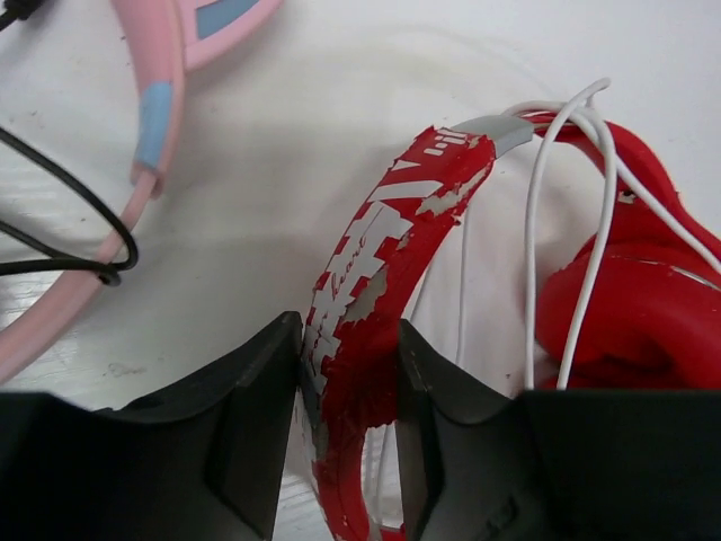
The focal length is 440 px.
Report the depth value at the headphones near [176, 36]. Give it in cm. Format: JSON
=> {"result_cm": 11.7}
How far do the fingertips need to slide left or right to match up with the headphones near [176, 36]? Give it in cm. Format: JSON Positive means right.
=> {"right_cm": -4.4}
